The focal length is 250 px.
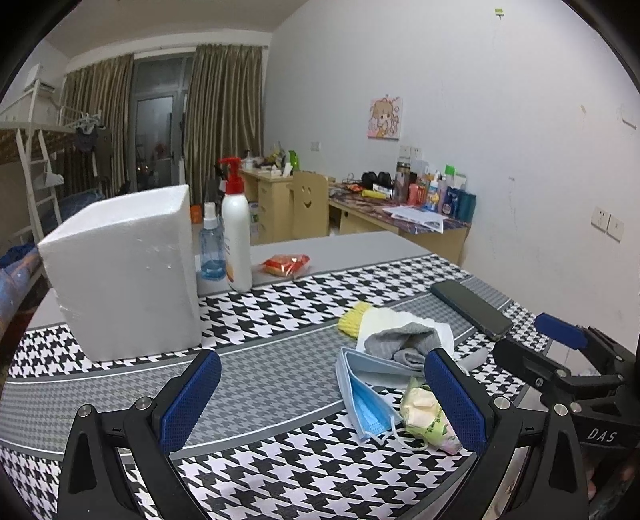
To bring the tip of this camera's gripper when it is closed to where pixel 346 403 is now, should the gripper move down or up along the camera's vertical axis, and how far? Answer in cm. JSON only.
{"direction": "down", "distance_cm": 7.1}

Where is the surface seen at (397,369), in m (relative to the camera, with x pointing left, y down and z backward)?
(-0.072, 0.087, -0.218)

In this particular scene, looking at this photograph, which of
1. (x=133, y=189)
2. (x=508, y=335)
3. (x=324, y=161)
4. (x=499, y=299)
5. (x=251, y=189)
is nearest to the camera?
(x=508, y=335)

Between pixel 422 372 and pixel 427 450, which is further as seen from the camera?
pixel 422 372

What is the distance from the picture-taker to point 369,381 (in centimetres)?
24.1

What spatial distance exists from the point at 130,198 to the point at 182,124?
3.681m

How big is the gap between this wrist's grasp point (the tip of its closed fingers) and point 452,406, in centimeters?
7.6

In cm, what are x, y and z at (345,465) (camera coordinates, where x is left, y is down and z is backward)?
(-1.9, 15.2, -15.8)

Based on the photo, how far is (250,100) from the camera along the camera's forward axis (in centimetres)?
287.8

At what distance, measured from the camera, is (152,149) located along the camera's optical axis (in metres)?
2.616

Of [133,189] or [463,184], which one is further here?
[133,189]

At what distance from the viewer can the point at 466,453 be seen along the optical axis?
0.513 feet

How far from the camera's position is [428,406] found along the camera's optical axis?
182 mm

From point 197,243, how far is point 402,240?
2353 millimetres

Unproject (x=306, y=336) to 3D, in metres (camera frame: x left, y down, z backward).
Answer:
(0.019, 0.071, -0.296)

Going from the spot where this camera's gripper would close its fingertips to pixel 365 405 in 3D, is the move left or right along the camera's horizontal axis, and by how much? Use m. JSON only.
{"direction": "right", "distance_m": 0.039}

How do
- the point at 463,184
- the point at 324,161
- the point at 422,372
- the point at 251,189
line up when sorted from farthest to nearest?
the point at 251,189 → the point at 324,161 → the point at 463,184 → the point at 422,372

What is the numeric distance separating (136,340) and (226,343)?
11.2 cm

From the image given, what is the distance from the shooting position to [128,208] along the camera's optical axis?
268mm

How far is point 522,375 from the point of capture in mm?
91

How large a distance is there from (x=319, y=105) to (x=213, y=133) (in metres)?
1.870

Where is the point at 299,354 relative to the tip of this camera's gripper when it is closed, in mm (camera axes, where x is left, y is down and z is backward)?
(25, 51, -139)

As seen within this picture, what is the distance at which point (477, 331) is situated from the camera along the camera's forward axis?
1.055 ft

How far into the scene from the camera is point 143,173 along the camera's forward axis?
2.709m

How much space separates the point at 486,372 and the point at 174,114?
414.9 cm

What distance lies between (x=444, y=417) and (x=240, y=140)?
3923 millimetres

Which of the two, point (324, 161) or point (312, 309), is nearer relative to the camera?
point (312, 309)
